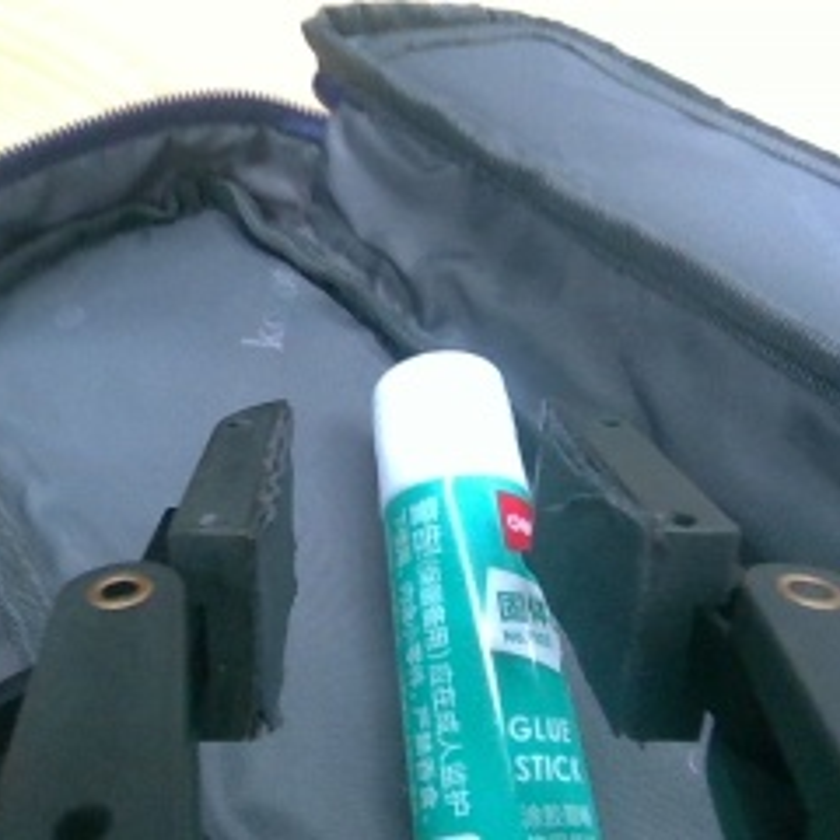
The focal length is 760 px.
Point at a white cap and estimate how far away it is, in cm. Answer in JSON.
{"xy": [442, 411], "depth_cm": 13.1}
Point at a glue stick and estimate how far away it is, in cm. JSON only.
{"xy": [495, 757], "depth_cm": 9.9}
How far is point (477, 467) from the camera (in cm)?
12.4
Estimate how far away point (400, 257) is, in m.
0.174
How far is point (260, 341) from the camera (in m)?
0.170
